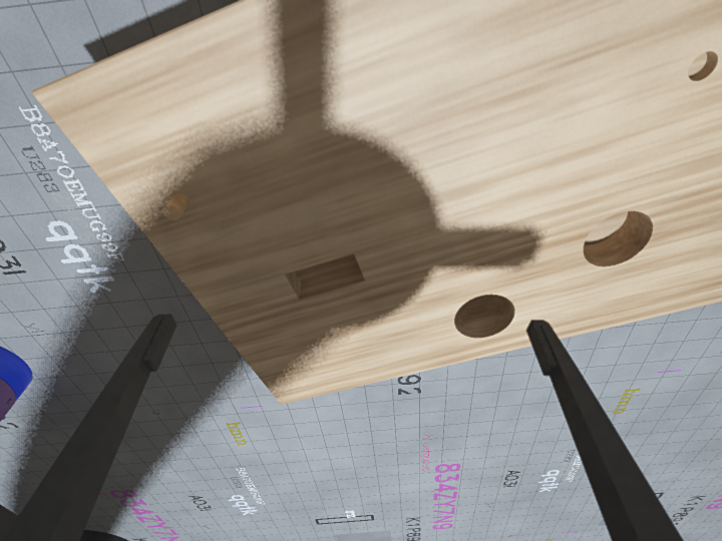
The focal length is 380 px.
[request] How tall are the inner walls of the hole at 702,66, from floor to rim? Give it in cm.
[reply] 0.4 cm
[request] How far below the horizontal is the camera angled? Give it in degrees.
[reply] 53 degrees
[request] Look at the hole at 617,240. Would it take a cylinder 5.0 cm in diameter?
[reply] No
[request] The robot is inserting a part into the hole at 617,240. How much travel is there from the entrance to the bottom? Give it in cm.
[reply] 1.5 cm
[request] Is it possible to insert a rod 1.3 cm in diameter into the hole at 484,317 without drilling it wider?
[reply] Yes
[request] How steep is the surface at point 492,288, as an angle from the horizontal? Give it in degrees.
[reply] 0 degrees
